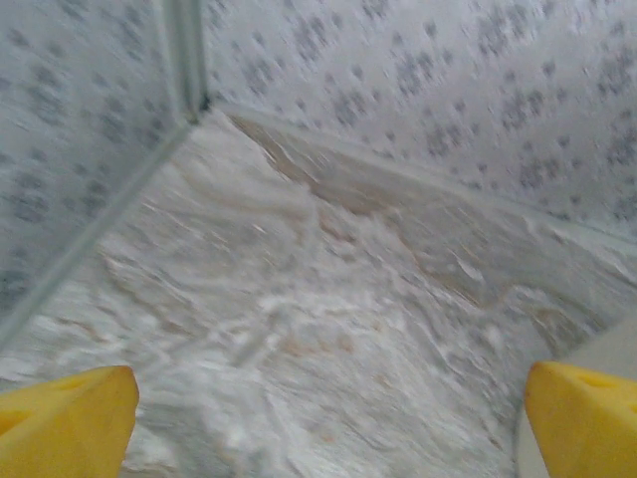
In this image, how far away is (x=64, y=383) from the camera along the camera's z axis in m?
0.08

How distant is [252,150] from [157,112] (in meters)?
0.13

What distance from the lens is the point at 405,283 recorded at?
37.3cm

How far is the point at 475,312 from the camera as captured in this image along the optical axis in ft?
1.21

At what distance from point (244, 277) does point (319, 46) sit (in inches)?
10.13

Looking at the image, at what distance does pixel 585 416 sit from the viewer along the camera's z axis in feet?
0.24

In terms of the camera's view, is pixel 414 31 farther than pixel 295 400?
Yes

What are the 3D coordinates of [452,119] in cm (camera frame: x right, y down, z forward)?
(14.3, -13.3, 43.3)

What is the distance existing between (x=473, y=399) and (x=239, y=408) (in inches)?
7.41

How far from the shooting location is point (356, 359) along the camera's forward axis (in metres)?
0.32

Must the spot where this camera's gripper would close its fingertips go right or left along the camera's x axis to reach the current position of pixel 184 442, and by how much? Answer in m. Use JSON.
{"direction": "left", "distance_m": 0.098}

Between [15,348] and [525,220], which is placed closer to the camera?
[15,348]

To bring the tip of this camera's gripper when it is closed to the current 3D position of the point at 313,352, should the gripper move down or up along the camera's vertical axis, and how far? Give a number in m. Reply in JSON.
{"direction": "down", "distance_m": 0.057}

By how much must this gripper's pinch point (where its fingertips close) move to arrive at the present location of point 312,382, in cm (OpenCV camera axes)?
(-1.0, 7.8, 21.4)

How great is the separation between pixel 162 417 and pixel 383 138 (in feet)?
1.23

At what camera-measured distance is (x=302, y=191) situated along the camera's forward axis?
1.376 feet

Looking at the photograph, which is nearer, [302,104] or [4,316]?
[4,316]

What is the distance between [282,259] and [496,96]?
0.897 feet

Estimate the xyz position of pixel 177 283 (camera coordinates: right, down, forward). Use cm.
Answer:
(-12.6, 3.8, 33.6)

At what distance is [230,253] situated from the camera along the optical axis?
1.187 feet

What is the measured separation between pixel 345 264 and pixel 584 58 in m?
0.28

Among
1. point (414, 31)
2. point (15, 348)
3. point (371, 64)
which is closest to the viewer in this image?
point (15, 348)

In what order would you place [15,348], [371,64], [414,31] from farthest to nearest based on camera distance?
[371,64] → [414,31] → [15,348]

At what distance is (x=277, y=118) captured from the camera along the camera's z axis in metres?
0.49

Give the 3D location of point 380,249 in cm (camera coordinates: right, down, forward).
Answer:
(5.7, 1.0, 39.2)

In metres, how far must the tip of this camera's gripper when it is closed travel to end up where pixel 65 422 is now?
0.05

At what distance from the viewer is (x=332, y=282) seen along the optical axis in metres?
0.36
